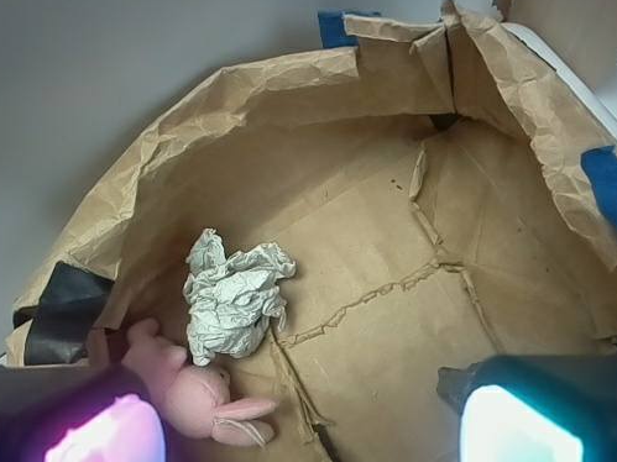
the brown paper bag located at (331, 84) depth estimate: 17.4 cm
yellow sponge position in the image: yellow sponge not visible
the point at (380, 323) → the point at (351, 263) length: 3.8 cm
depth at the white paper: 19.7 cm
